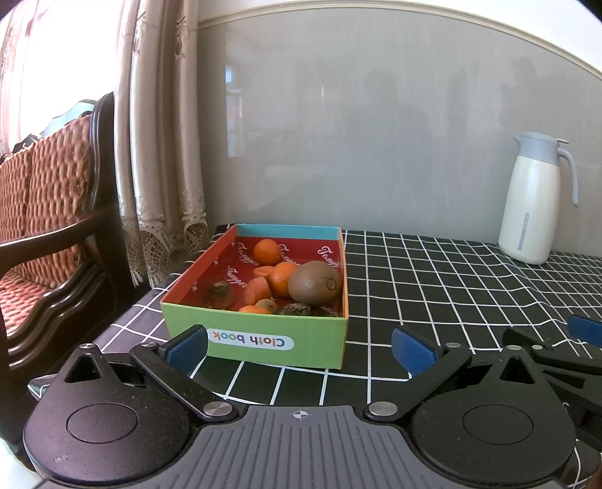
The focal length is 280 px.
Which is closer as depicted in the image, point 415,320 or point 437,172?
point 415,320

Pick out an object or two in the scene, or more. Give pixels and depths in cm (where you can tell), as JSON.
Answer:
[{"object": "orange", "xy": [281, 277], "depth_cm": 31.6}, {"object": "kiwi", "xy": [316, 283], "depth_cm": 27.3}, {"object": "curtain", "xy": [162, 151], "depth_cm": 55.4}, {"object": "wooden chair", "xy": [49, 211]}]

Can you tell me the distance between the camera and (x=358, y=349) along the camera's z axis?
265mm

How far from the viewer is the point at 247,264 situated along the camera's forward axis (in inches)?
16.99

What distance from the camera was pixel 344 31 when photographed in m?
0.459

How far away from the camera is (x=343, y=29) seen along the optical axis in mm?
457

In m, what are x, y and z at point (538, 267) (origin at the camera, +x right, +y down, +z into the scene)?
(0.484, 0.014, 0.425)

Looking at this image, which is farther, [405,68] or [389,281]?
[405,68]

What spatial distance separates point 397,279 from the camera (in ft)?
1.303

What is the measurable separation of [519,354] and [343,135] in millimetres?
568

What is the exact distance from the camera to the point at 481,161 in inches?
19.72

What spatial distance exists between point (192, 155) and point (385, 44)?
49.9 cm

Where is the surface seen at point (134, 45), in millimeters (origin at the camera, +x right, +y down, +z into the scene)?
(-368, -472, 397)

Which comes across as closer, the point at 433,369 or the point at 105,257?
the point at 433,369

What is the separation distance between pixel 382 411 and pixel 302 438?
22 mm

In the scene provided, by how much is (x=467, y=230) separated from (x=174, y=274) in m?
0.604

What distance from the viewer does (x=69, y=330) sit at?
0.485 meters

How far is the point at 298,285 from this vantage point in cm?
28.0
